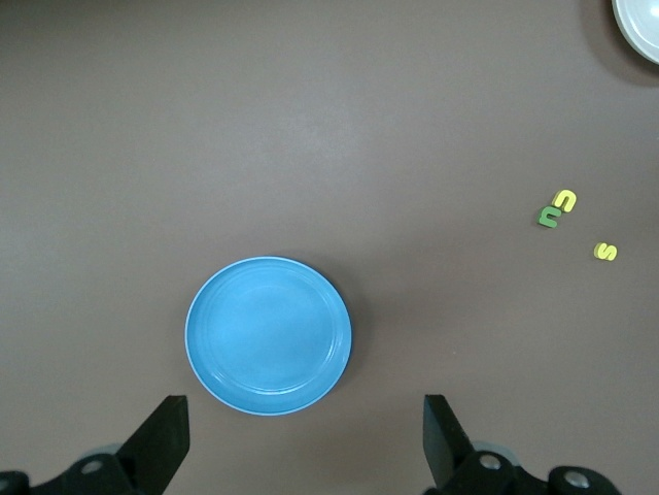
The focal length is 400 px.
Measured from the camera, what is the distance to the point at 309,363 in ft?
1.630

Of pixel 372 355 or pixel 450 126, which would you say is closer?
pixel 450 126

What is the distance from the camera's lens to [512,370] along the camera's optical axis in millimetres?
519

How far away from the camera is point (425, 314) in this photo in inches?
19.87

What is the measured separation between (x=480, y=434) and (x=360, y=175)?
1.233 ft

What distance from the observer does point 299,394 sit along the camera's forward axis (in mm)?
497

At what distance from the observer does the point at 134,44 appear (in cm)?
45.0

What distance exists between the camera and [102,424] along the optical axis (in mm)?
507

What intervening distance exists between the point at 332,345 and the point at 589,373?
0.346m

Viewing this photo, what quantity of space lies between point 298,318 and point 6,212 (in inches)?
14.46

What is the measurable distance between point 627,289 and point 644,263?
1.51 inches

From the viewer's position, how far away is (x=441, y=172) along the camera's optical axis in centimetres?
48.3

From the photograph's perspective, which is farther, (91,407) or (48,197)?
(91,407)

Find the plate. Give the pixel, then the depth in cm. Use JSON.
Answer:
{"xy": [269, 336], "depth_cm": 49.3}

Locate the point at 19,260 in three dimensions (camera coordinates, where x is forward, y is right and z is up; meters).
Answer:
(0.476, -0.378, -0.010)

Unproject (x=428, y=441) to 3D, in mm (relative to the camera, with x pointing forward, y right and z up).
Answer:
(141, 34, -67)

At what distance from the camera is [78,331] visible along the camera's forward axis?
490 mm
